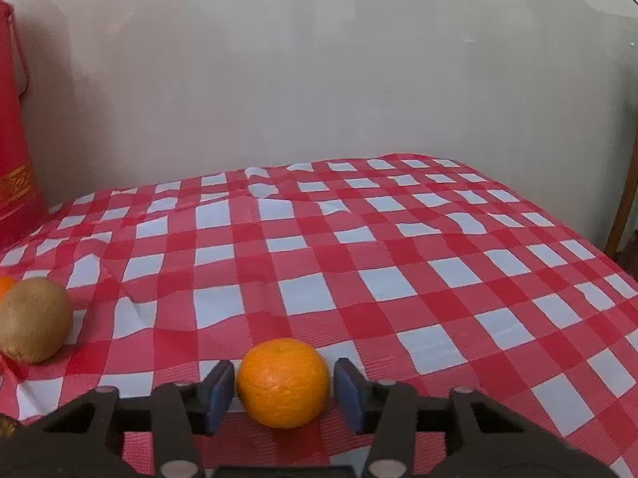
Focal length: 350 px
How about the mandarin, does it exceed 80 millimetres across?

No

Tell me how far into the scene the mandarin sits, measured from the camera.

129 millimetres

